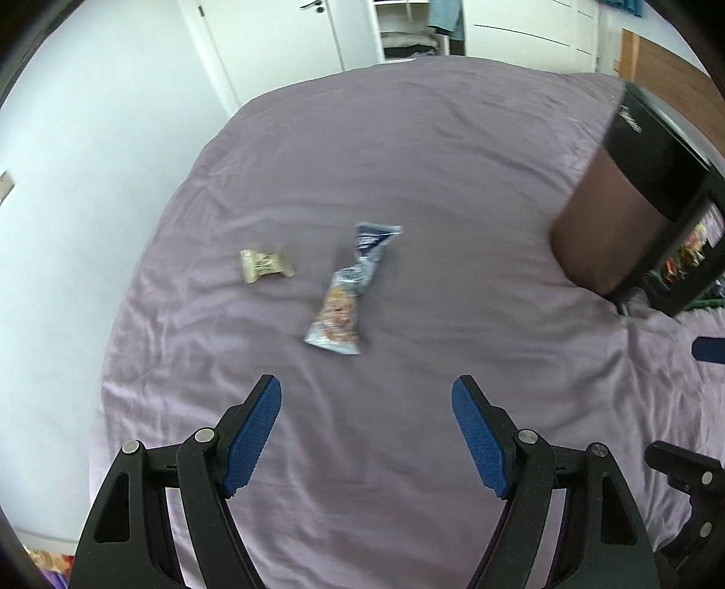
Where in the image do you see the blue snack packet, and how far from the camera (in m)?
(348, 292), 0.247 m

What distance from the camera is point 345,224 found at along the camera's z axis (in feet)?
1.026

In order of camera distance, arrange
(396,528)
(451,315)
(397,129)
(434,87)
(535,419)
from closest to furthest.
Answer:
(396,528) < (535,419) < (451,315) < (397,129) < (434,87)

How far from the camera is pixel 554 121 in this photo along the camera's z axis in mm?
393

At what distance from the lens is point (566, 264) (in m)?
0.252

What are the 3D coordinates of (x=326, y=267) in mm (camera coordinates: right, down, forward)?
(-38, -38, 285)

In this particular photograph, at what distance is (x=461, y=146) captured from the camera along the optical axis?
0.372 meters

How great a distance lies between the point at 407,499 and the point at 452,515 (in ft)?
0.121

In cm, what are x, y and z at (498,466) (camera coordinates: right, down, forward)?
(3.7, 4.5, 6.0)

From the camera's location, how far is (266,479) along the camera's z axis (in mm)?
185

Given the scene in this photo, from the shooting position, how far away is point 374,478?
178 mm

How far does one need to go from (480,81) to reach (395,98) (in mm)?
296

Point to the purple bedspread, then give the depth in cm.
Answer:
[408,159], 36.5 cm

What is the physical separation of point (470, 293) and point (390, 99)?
0.527m

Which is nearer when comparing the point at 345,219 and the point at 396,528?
the point at 396,528

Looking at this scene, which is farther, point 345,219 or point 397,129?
point 397,129

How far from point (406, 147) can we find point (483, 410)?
0.412 metres

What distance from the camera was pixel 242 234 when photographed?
1.105ft

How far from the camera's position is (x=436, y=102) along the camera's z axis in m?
0.474
